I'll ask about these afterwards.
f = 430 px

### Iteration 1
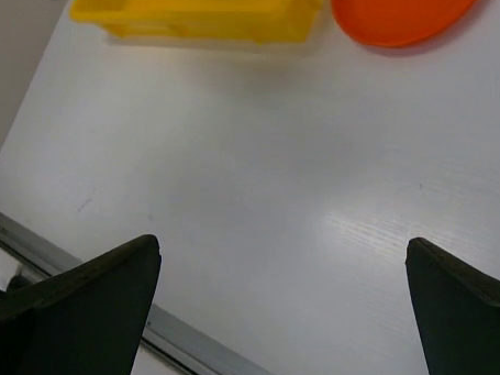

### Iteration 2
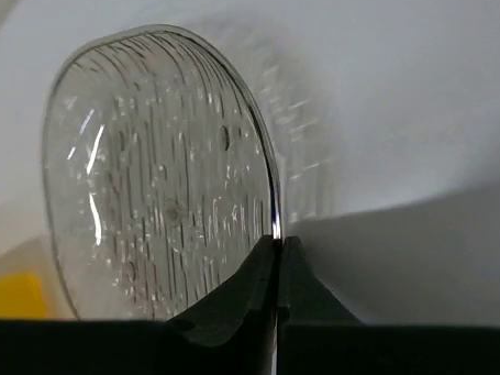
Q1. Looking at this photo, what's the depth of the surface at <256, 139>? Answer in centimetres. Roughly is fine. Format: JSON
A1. {"answer_cm": 15}

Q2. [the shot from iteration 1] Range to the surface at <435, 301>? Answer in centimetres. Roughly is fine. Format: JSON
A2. {"answer_cm": 11}

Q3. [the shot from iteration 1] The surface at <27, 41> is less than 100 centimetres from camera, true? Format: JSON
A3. {"answer": true}

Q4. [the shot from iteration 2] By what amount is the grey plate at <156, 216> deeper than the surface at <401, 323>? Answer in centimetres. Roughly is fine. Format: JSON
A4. {"answer_cm": 6}

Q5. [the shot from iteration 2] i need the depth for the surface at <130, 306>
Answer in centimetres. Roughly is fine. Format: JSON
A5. {"answer_cm": 21}

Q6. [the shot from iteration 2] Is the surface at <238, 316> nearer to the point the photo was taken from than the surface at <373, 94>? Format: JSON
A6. {"answer": true}

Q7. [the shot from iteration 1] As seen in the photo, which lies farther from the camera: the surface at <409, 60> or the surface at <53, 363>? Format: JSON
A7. {"answer": "surface at <409, 60>"}

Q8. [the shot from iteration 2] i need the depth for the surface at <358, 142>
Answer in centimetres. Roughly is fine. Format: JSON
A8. {"answer_cm": 13}

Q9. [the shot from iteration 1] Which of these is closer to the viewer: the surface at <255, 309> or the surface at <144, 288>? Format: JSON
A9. {"answer": "surface at <144, 288>"}

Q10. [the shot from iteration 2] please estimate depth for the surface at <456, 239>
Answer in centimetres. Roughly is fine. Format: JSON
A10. {"answer_cm": 11}

